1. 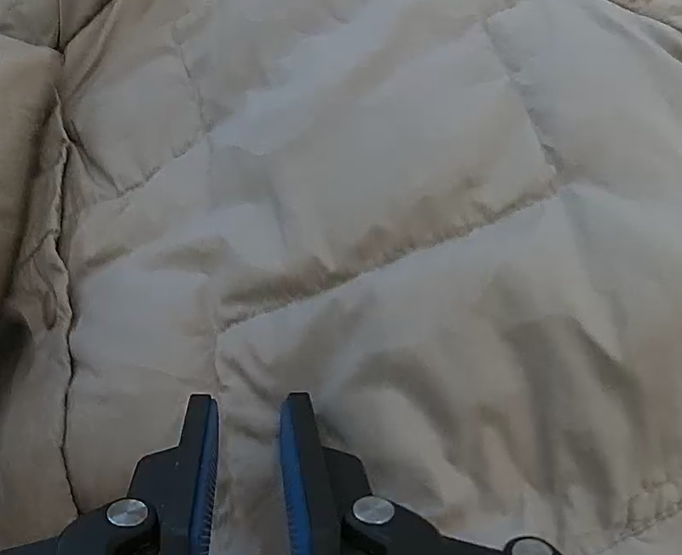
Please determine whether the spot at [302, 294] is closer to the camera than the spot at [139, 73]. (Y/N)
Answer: Y
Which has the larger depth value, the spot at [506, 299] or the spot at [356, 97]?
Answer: the spot at [356, 97]
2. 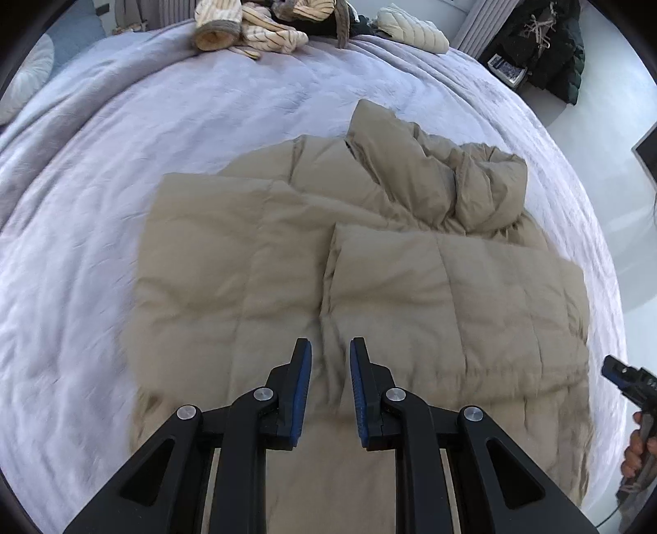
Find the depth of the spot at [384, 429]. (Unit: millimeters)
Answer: about 65 millimetres
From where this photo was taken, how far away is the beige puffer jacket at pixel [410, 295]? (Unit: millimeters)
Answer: about 172 millimetres
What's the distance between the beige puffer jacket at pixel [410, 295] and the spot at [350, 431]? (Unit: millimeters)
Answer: about 101 millimetres
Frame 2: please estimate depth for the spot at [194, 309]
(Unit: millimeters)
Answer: about 150 millimetres
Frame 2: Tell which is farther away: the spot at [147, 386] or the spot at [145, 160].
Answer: the spot at [145, 160]
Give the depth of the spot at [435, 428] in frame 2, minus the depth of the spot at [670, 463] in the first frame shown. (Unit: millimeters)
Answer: -29 millimetres
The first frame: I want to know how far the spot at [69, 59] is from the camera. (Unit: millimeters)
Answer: about 201 millimetres
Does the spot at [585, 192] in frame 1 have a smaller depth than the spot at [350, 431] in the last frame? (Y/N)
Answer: Y
